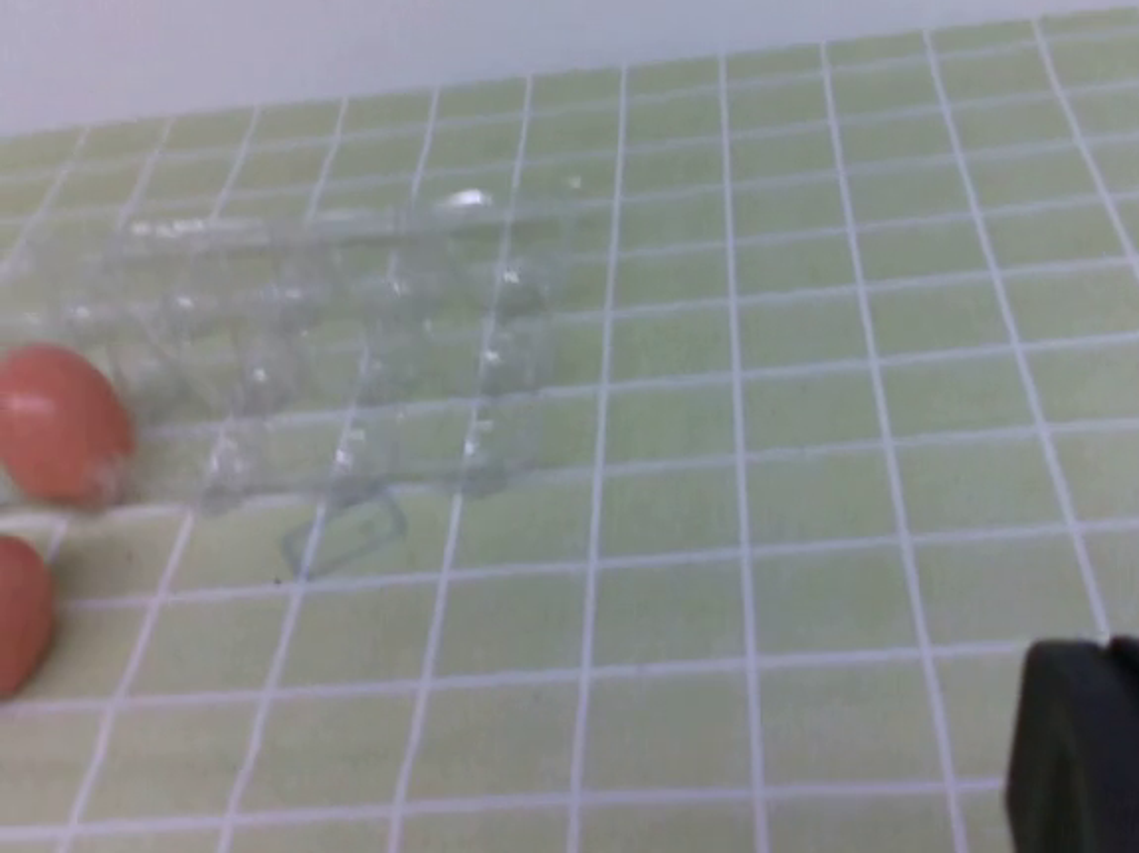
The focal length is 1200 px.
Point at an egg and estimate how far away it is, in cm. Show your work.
Location: (68, 438)
Opposite edges: (68, 349), (68, 503)
Size in pixels = 503 − 349 = 154 px
Actual size ≈ 5.3 cm
Depth = focal length × actual size ÷ size in pixels = 1200 × 5.3 ÷ 154 = 41.3 cm
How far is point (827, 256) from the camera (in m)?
0.48
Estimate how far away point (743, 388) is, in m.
0.43
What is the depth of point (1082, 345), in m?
0.42
